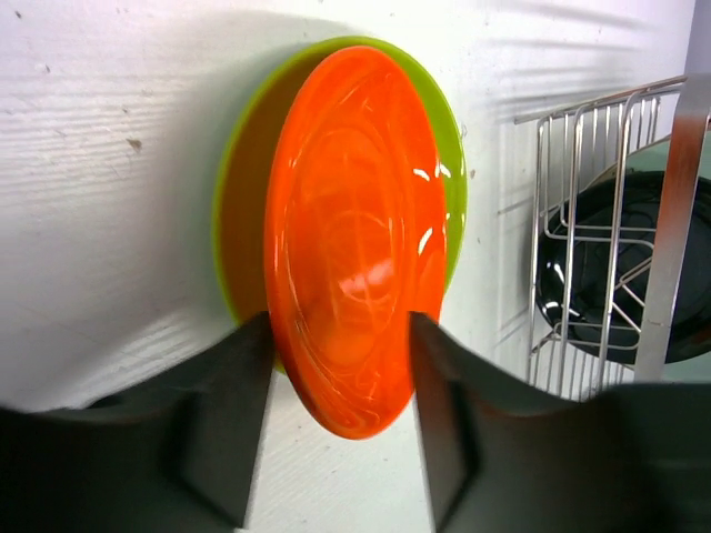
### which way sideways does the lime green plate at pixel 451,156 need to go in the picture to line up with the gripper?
left

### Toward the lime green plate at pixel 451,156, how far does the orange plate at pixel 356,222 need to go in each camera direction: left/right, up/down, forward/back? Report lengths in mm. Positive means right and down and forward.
[48, -40, 54]

